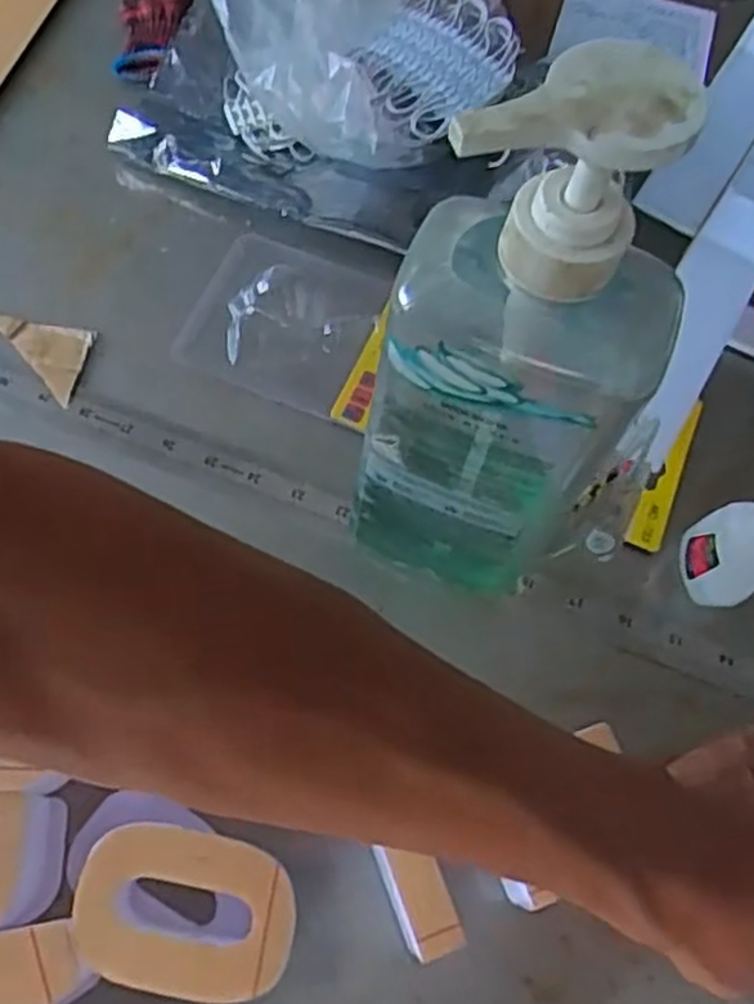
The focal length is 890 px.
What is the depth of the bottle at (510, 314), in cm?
33.4
